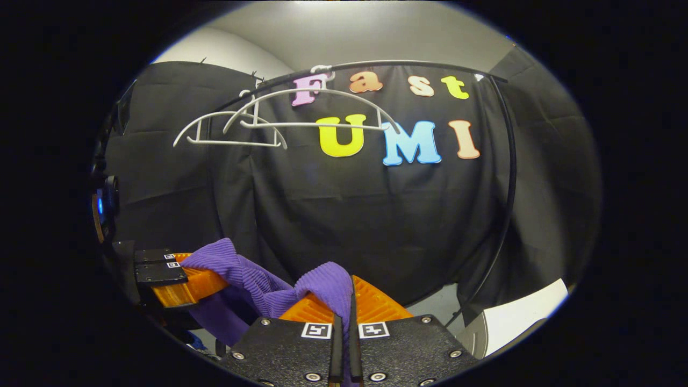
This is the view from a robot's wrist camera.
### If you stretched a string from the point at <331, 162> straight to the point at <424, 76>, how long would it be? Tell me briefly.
About 101.8 centimeters.

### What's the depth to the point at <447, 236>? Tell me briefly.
87.9 centimeters from the camera.

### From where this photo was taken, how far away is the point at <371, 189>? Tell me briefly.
Maybe 93.0 centimeters.

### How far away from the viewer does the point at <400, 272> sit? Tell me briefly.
92.3 centimeters.

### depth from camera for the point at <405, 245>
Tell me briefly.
91.4 centimeters, roughly.

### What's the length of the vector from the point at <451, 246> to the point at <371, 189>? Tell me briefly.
My estimate is 64.9 centimeters.

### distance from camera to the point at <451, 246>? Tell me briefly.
About 88.0 centimeters from the camera.

